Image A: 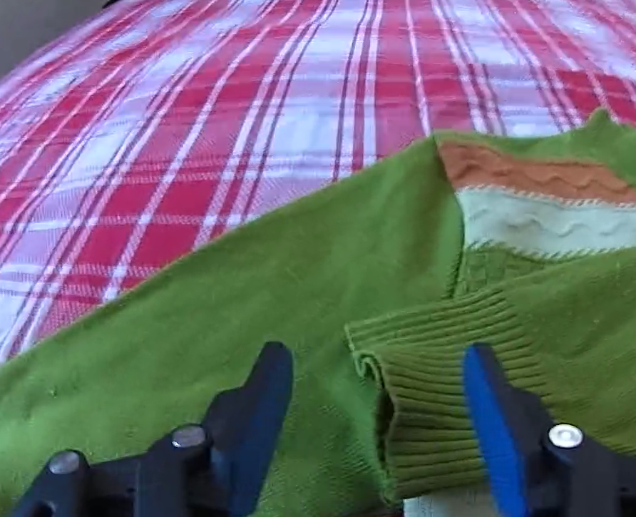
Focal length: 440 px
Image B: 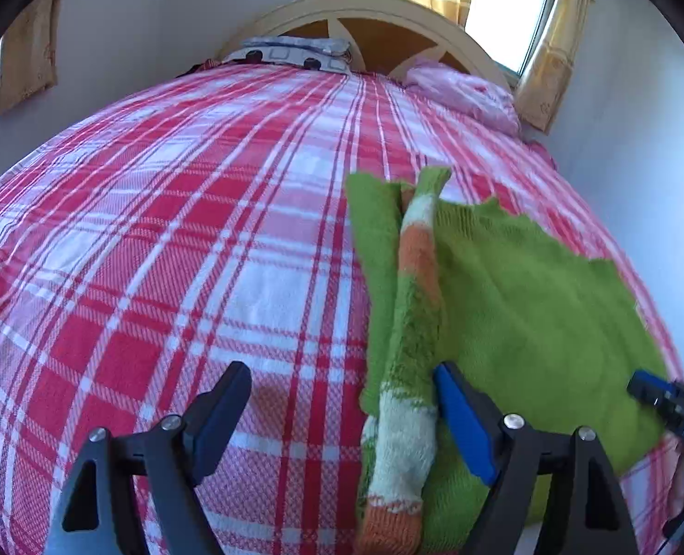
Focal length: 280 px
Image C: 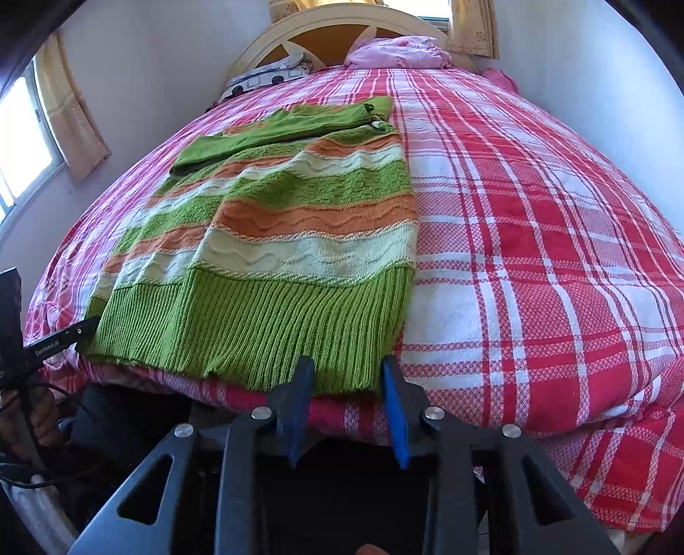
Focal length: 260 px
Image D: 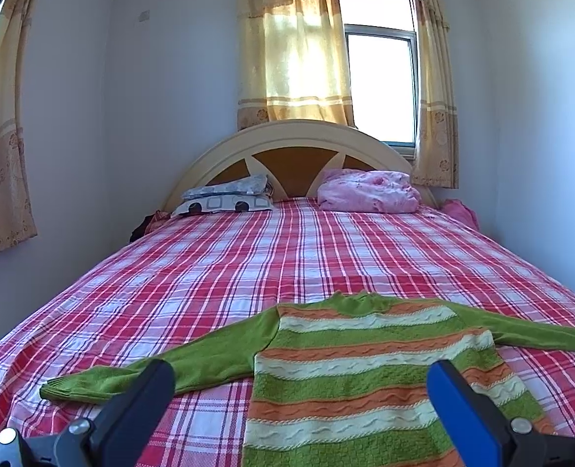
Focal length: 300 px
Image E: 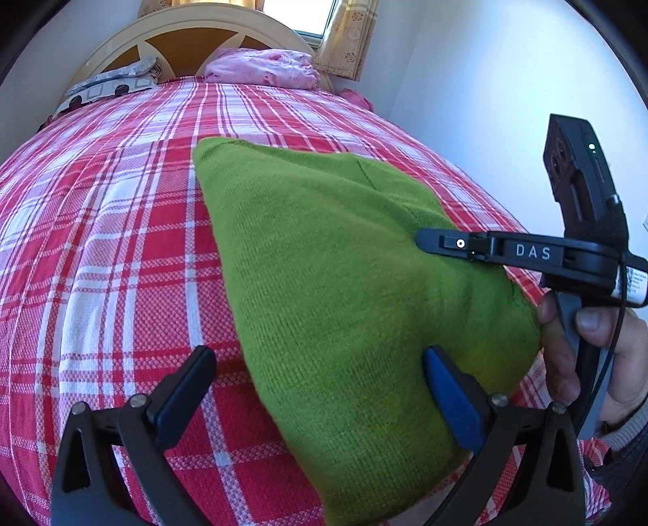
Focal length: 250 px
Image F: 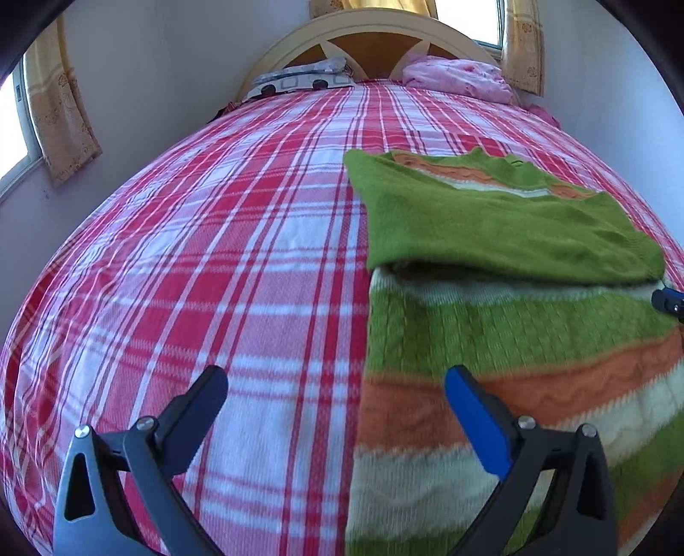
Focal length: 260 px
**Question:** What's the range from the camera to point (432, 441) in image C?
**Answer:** 6.5 cm

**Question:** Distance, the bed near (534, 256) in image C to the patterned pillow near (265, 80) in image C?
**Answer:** 172.6 cm

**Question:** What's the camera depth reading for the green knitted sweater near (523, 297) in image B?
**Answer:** 17.3 cm

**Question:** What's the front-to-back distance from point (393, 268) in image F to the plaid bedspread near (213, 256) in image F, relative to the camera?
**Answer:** 4.8 cm

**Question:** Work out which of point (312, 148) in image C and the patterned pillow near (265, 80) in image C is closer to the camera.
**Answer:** point (312, 148) in image C

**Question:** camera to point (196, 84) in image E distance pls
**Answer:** 72.5 cm

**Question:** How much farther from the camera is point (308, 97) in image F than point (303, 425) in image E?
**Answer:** 71.8 cm

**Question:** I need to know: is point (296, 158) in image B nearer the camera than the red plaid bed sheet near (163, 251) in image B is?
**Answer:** no

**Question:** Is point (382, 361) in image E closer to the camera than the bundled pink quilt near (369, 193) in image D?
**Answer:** yes

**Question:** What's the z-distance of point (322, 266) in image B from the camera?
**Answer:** 17.0 cm

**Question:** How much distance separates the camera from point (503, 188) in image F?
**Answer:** 21.4 cm

